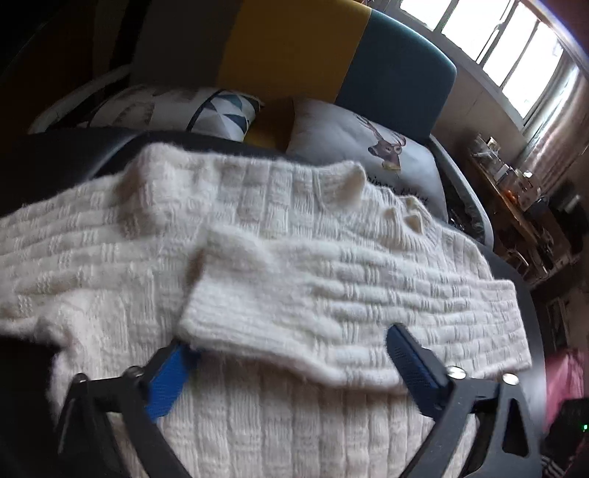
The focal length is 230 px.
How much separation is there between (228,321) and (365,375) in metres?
0.09

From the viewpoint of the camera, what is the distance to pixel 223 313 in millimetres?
111

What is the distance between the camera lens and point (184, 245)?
12.7cm

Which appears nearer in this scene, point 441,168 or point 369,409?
point 369,409

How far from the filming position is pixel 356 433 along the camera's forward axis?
10.0 cm

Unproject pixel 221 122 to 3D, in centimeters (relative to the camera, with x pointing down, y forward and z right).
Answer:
(-29.8, 41.7, -16.0)

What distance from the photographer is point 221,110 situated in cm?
42.7

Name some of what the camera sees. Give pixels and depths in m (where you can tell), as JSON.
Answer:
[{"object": "dark table", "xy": [55, 162]}, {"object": "sofa", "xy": [295, 48]}, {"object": "cream knitted sweater", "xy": [295, 423], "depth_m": 0.096}]

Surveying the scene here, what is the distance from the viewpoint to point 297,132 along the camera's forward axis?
50.3 cm

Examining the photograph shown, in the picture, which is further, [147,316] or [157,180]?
[157,180]

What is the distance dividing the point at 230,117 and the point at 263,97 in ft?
0.72

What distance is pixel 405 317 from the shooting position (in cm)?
15.5

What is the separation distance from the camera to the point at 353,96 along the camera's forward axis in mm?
557

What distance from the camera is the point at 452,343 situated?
0.15 meters

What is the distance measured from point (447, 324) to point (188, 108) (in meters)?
0.60

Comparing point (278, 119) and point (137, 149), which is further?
point (278, 119)

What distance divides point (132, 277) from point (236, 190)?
0.324 feet

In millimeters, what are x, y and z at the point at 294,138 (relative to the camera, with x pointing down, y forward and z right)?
(-291, 500, 3)
